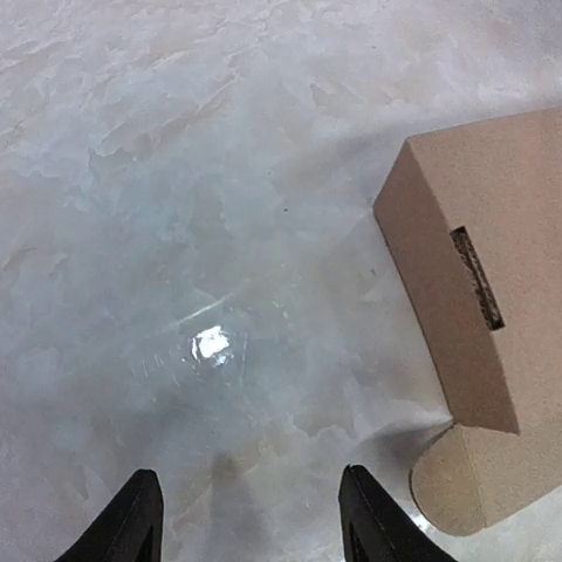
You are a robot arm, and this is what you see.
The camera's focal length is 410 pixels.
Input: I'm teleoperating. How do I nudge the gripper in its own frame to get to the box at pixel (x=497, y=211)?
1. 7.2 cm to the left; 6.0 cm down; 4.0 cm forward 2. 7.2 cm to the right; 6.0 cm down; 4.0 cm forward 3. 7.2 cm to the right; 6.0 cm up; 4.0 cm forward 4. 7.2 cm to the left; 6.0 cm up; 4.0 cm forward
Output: 3. 7.2 cm to the right; 6.0 cm up; 4.0 cm forward
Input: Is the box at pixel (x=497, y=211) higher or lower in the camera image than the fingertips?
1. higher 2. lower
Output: 1. higher
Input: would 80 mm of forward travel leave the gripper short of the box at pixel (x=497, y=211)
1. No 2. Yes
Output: 1. No
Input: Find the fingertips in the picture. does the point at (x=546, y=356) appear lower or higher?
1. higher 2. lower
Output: 1. higher
